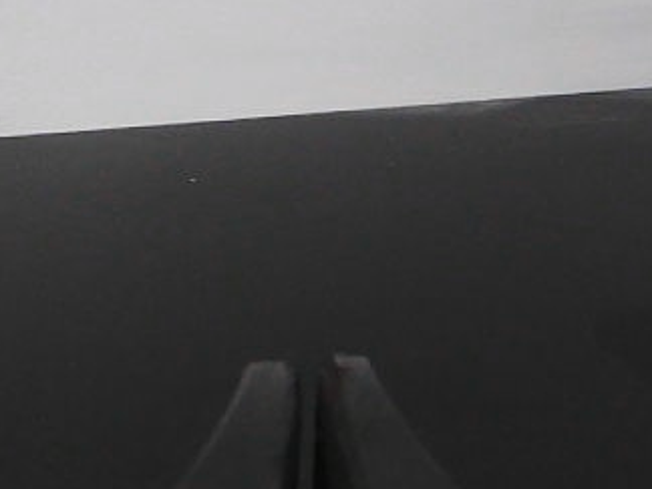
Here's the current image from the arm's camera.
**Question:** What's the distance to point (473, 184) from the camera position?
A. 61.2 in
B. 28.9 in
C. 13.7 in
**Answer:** B.

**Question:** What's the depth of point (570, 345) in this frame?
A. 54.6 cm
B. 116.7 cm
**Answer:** A.

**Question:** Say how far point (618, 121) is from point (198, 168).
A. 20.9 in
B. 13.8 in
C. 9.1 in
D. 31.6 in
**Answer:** B.

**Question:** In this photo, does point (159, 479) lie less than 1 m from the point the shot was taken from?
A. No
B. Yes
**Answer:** B.

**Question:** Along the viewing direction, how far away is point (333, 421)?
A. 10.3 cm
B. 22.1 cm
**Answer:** A.

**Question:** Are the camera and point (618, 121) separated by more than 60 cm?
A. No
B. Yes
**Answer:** B.

